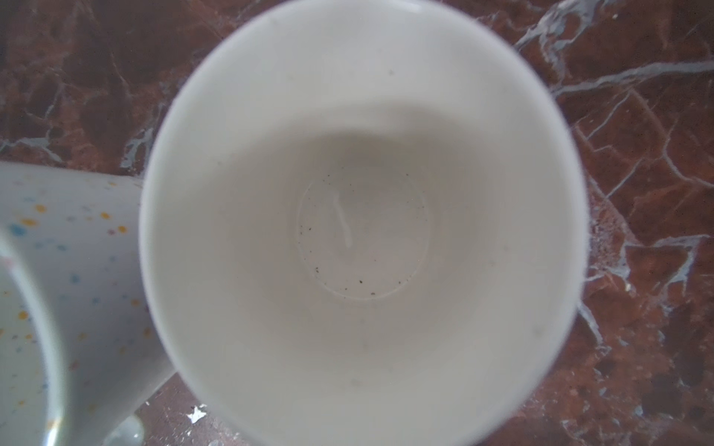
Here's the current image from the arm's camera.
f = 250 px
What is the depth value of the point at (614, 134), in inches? 6 in
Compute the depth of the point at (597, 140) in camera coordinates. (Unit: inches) 6 in
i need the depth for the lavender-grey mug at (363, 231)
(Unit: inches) 5 in
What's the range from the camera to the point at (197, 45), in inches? 6 in
